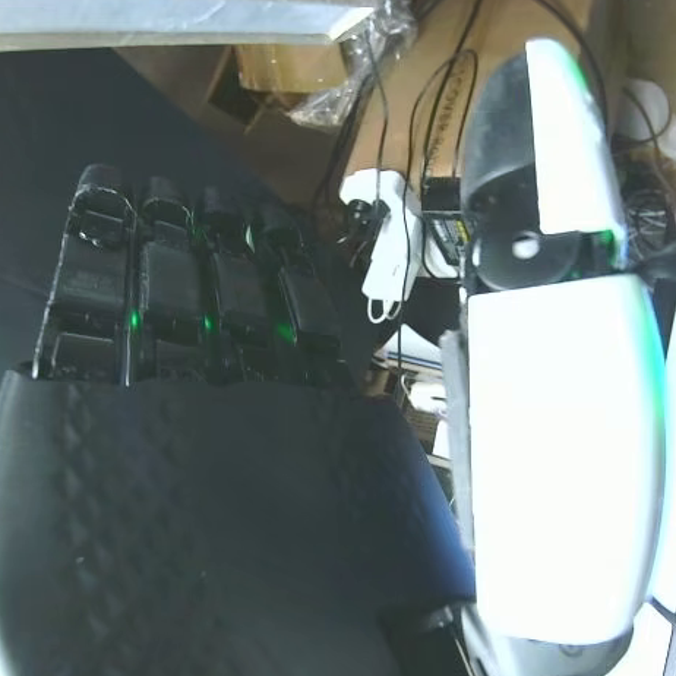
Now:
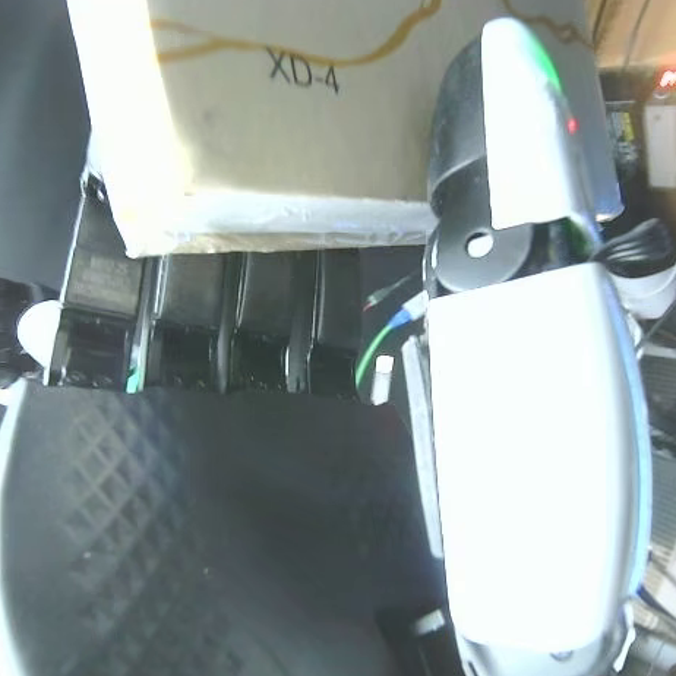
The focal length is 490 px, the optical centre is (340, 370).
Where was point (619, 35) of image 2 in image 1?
[447, 148]
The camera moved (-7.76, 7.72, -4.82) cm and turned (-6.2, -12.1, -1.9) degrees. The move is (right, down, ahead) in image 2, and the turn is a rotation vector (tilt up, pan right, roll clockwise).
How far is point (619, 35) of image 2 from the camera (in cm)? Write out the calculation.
Match in image 1: (447, 148)
Lens distortion: too large to triangulate
Estimated depth: about 59.6 cm
